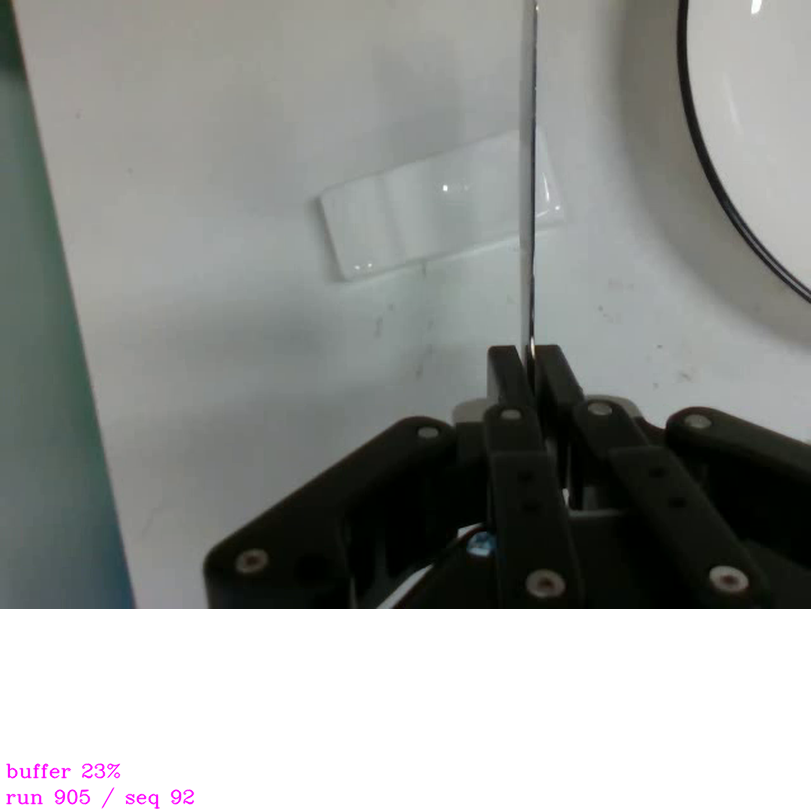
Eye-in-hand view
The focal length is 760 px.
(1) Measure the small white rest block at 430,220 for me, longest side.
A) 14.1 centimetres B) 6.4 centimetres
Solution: B
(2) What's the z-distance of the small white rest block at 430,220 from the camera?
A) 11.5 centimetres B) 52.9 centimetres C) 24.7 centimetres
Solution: C
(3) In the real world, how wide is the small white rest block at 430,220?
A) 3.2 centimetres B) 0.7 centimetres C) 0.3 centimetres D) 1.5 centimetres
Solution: A
